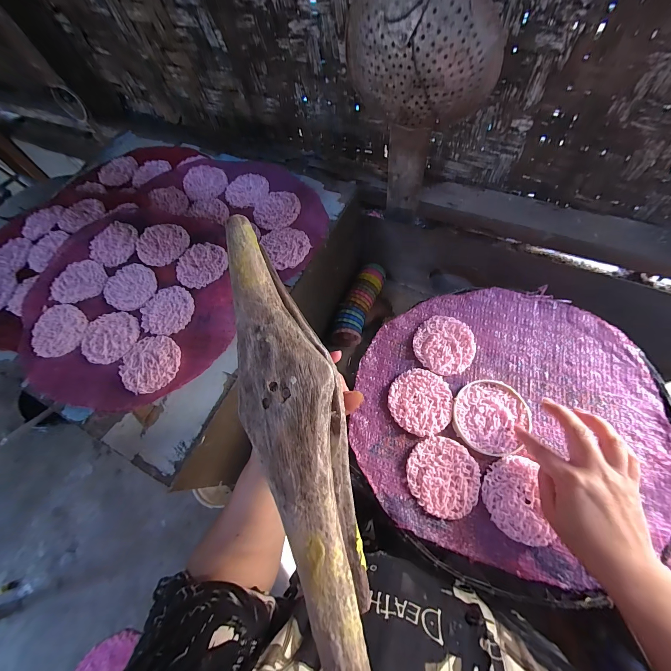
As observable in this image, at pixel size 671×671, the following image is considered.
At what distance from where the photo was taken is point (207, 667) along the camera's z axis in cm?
17.1

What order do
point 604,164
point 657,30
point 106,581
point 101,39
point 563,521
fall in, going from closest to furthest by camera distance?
point 563,521 → point 657,30 → point 604,164 → point 101,39 → point 106,581

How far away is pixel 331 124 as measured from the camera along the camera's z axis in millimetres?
644

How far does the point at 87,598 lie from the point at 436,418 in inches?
61.02

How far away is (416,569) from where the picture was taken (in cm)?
28.8

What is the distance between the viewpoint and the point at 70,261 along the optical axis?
46.7cm

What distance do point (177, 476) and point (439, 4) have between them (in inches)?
21.87

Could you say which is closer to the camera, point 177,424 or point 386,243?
point 177,424

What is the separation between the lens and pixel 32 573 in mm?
1163

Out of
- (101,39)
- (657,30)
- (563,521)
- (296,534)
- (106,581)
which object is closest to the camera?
(296,534)

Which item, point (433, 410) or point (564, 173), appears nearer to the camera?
point (433, 410)

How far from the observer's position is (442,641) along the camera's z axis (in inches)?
8.71

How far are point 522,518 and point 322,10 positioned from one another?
2.481 ft

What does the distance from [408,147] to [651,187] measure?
1.333 feet

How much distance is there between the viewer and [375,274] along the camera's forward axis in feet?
2.13

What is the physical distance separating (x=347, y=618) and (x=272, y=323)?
0.17 m

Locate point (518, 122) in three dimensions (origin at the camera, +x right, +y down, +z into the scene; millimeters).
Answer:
(311, -363, 497)

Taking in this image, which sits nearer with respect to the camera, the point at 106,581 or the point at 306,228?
the point at 306,228

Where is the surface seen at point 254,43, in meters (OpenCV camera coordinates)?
(-0.153, -0.556, 0.556)

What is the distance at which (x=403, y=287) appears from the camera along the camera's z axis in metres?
0.69

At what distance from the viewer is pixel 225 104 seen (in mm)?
702

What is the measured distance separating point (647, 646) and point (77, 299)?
725 millimetres

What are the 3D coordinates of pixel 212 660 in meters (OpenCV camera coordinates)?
(-0.073, 0.194, 0.174)
